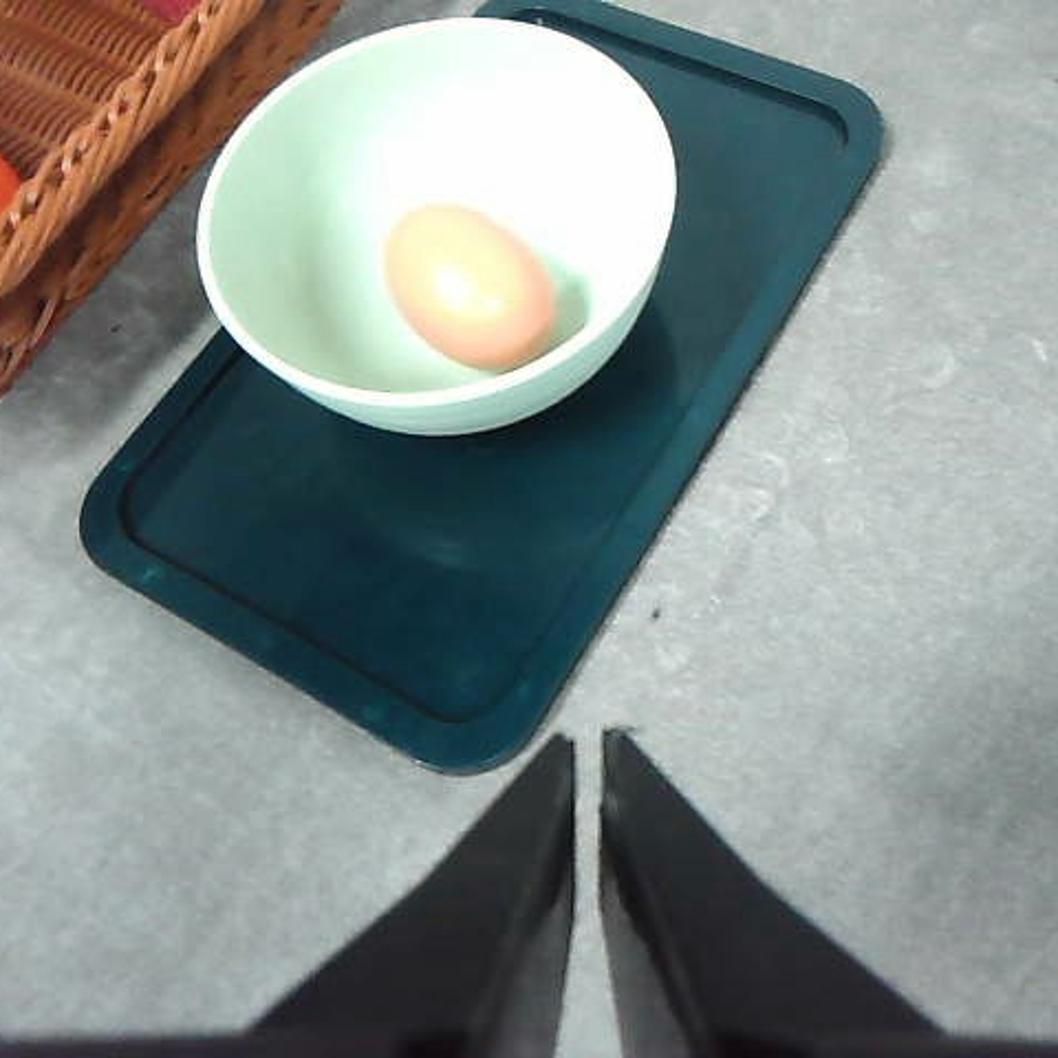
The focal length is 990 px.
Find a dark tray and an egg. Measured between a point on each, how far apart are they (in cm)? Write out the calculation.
Dark tray: pixel (426, 583), depth ≈ 29.6 cm
Egg: pixel (470, 285), depth ≈ 28.9 cm
Offset across the image ≈ 8.8 cm
Depth offset = 29.6 - 28.9 = 0.7 cm
Total distance = √(offset across the image² + depth offset²) = √(8.8² + 0.7²) = 8.8 cm
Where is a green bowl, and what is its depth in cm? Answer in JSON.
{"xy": [505, 120], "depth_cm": 31.8}
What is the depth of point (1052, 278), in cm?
31.9
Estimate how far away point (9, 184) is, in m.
0.322
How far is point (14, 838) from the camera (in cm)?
28.1
